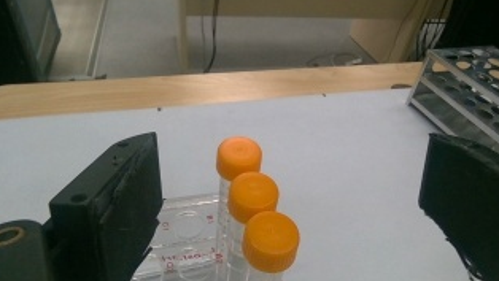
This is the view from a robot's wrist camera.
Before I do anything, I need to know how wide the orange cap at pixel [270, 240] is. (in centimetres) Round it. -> ~2 centimetres
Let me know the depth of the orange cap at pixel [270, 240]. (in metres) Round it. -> ~0.12 metres
